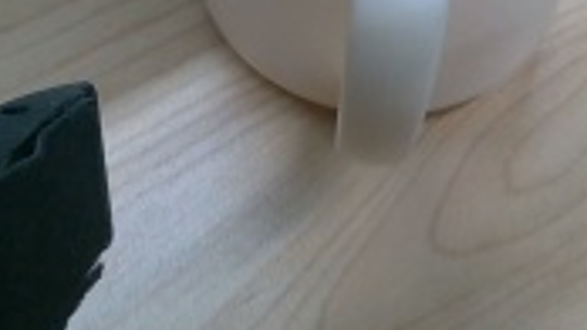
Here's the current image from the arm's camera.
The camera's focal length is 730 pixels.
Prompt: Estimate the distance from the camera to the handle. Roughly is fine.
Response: Looks like 9 cm.

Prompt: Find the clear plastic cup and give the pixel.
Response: This image doesn't seem to have a clear plastic cup in it.

